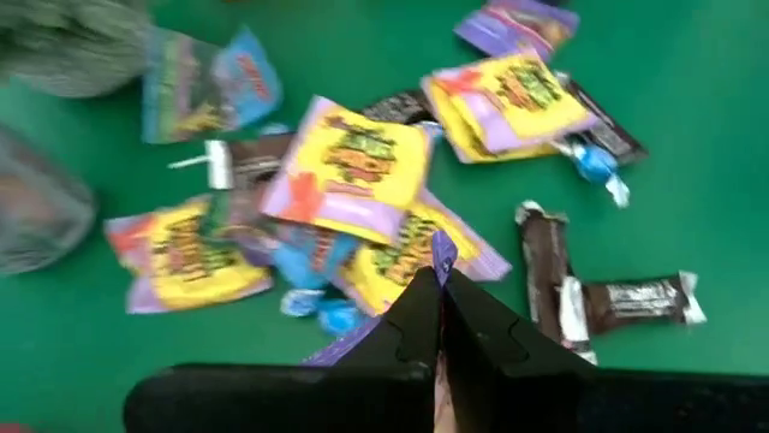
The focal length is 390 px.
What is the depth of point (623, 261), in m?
0.221
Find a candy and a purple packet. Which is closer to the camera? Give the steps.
Candy: at (349, 182), depth ≈ 20.8 cm
Purple packet: at (513, 24), depth ≈ 29.3 cm
Comparison: 20.8 < 29.3
Answer: candy
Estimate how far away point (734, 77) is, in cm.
28.4
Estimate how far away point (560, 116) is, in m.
0.246
